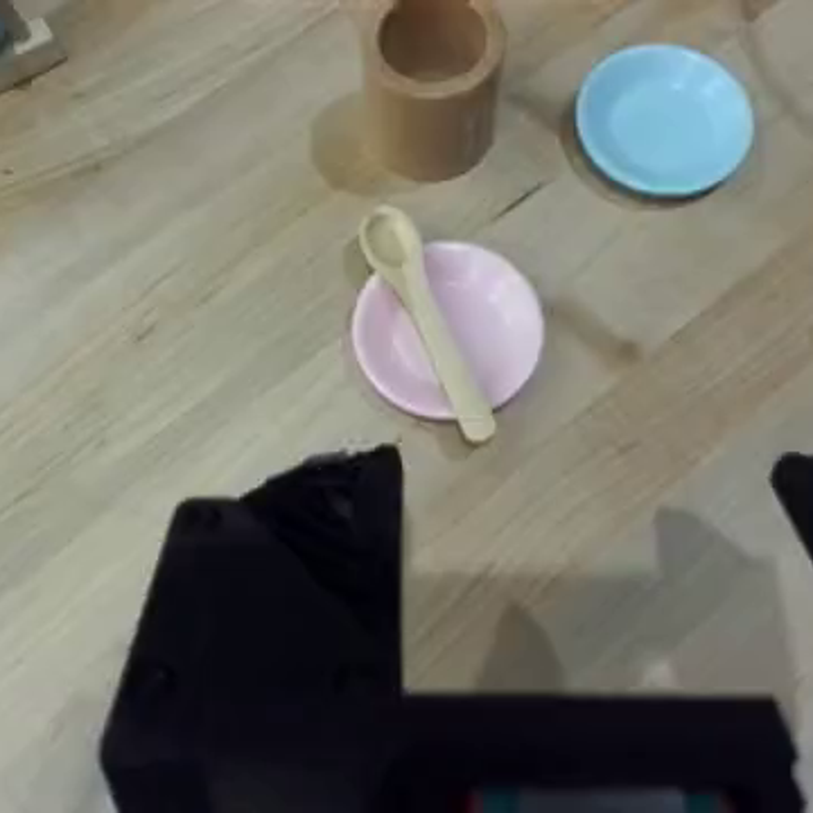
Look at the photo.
The physical width of the blue plate at [665, 109] comes out to 79mm.
